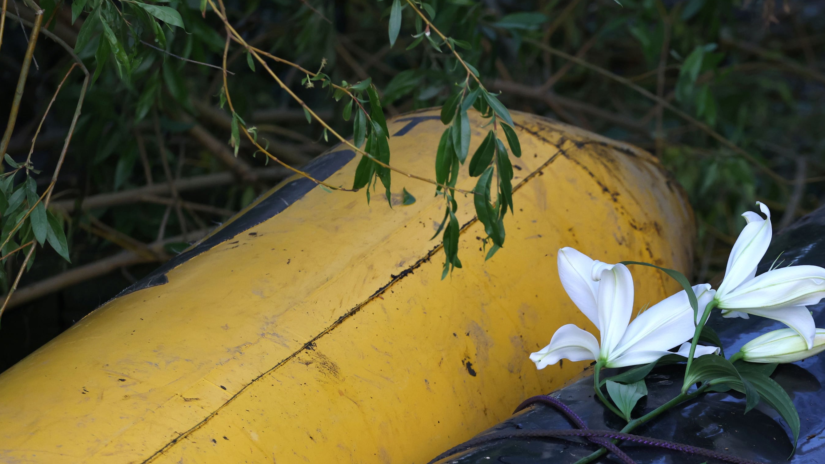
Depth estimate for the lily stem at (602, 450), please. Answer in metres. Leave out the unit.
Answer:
1.76
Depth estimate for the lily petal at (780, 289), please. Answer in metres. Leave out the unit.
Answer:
1.80
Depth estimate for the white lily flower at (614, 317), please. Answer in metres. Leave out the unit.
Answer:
1.81
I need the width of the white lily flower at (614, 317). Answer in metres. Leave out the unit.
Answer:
0.14
